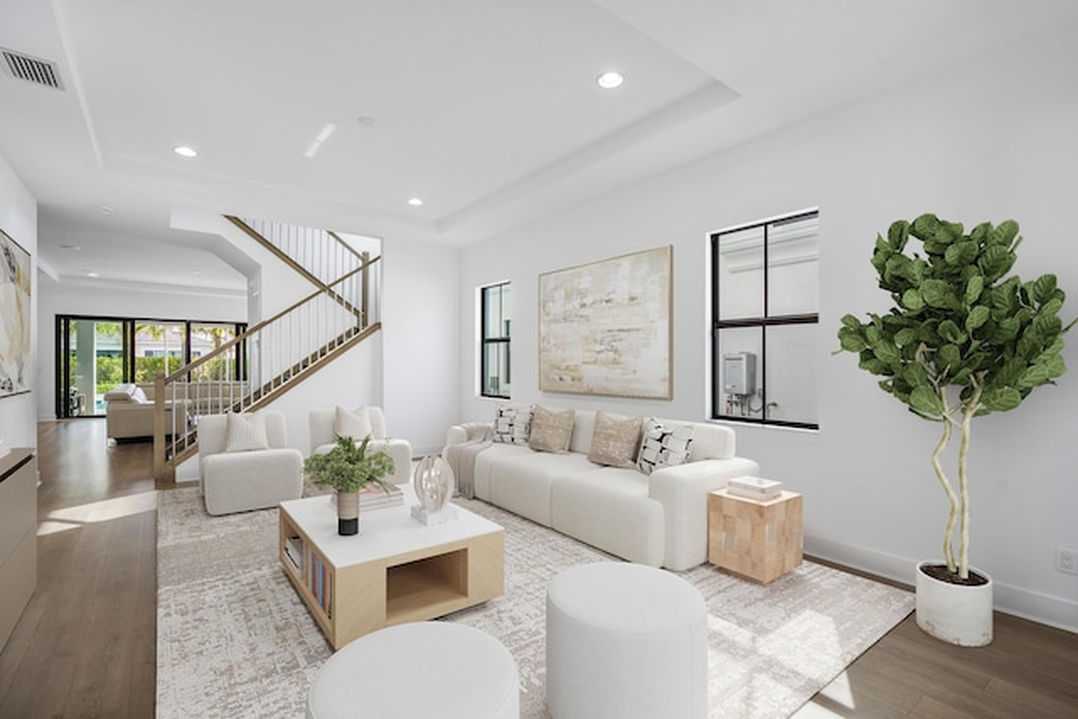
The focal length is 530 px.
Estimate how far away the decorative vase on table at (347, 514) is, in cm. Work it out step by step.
Opposite edges: (347, 492), (347, 536)
Real span ≈ 21.5 cm
Span in the image = 536 - 492 = 44 px
Distance = focal length × real span / span in the image = 530 × 21.5 / 44 = 259.0 cm
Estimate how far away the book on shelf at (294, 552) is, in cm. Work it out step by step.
Opposite edges: (296, 537), (296, 571)
Real span ≈ 18.5 cm
Span in the image = 571 - 537 = 34 px
Distance = focal length × real span / span in the image = 530 × 18.5 / 34 = 288.4 cm
